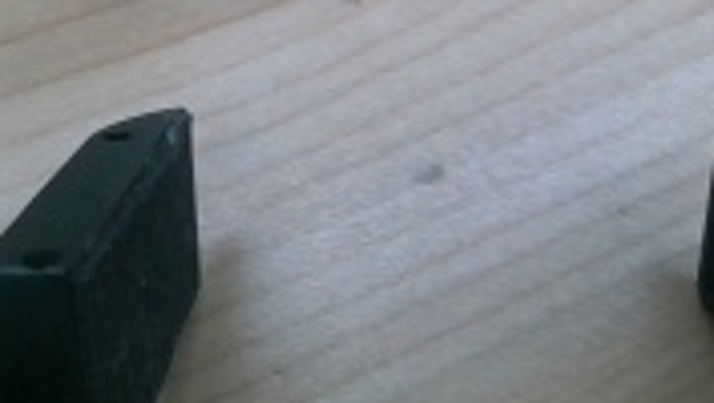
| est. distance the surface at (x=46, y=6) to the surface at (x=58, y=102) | 1.8 cm. |
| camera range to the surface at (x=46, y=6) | 13.0 cm. |
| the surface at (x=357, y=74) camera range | 12.4 cm. |
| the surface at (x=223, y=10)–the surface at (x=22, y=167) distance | 3.6 cm. |
